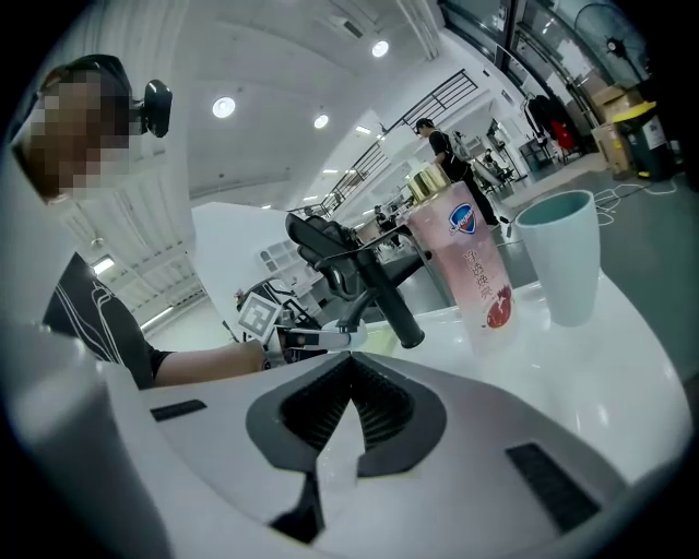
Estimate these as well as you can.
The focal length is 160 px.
Report the point-to-point distance between pixel (x=379, y=299) and pixel (x=461, y=284). In meters, please. Digits only.
=> 0.128
What's the camera depth reading for pixel (x=471, y=217) (meters)? Digits only.
=> 0.127
What's the as-the-crow-flies distance from pixel (x=199, y=260) to pixel (x=471, y=217) (meters)? Digits only.
=> 3.539
which of pixel (x=379, y=299) and pixel (x=199, y=260) does the camera see from farther away
=> pixel (x=199, y=260)
Is the gap between the camera and pixel (x=461, y=284) smaller than 0.3 m?
=> yep
